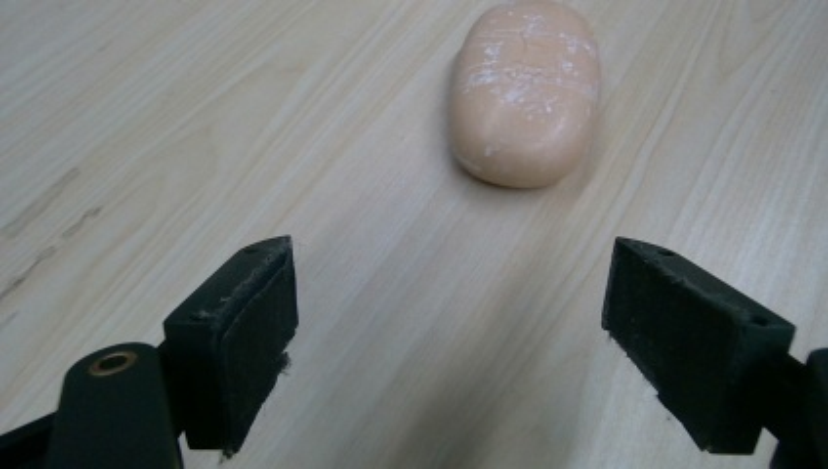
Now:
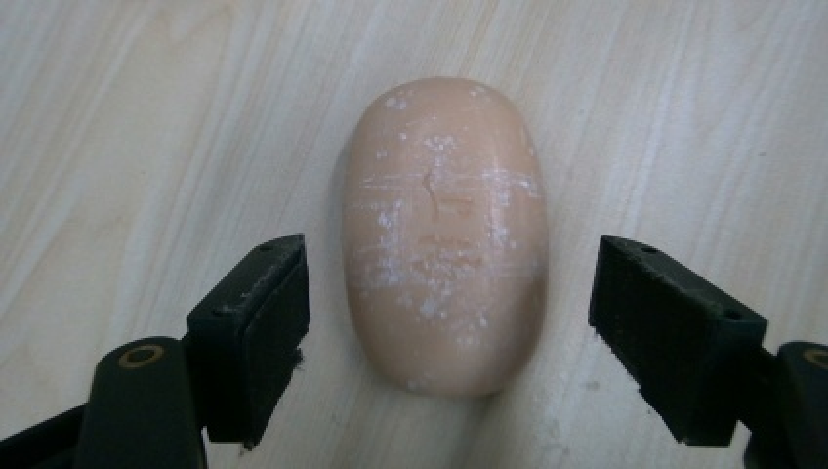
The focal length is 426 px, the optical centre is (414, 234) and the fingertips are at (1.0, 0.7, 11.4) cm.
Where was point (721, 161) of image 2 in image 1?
[739, 91]
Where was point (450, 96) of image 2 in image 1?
[543, 2]
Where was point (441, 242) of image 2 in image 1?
[526, 63]
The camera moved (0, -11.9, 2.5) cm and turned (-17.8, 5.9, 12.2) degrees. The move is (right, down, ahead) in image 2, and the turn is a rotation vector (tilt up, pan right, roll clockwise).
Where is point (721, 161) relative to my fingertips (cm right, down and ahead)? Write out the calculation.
Same point in image 1: (739, 91)
Lens distortion: small
Corrected for the turn = (739, 91) rotated by (17.8, -5.9, -12.2) degrees = (674, -135)
Parallax in y = -135 − 161 = -296 px
Pixels from centre = -135 − 234 = -369 px
Depth = (focal length × move down − pixels from centre × move ahead) ÷ parallax = (426 × (-11.9) − (-369) × 2.5) ÷ (-296) = (-5069.4 − (-922.5)) ÷ (-296) = -4146.9 ÷ (-296) = 14.0 cm
Right of the camera = (x − centre x) × depth ÷ focal length = (721 − 414) × 14.0 ÷ 426 = 10.1 cm
Down from the camera = (y − centre y) × depth ÷ focal length = (161 − 234) × 14.0 ÷ 426 = -2.4 cm
Offset = (right, down, depth) − fingertips = (10.1, -2.4, 14.0) − (1.0, 0.7, 11.4) = (9.1, -3.1, 2.6) cm
Would closing now pinch that exact spot? no
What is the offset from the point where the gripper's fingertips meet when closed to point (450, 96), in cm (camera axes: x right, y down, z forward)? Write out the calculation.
Same point in image 1: (543, 2)
Lens distortion: small
Corrected for the turn = (543, 2) rotated by (17.8, -5.9, -12.2) degrees = (444, -229)
Parallax in y = -229 − 96 = -325 px
Pixels from centre = -229 − 234 = -463 px
Depth = (focal length × move down − pixels from centre × move ahead) ÷ parallax = (426 × (-11.9) − (-463) × 2.5) ÷ (-325) = (-5069.4 − (-1157.5)) ÷ (-325) = -3911.9 ÷ (-325) = 12.0 cm
Right of the camera = (x − centre x) × depth ÷ focal length = (450 − 414) × 12.0 ÷ 426 = 1.0 cm
Down from the camera = (y − centre y) × depth ÷ focal length = (96 − 234) × 12.0 ÷ 426 = -3.9 cm
Offset = (right, down, depth) − fingertips = (1.0, -3.9, 12.0) − (1.0, 0.7, 11.4) = (0.0, -4.6, 0.6) cm
Would closing now pinch that exact spot? no
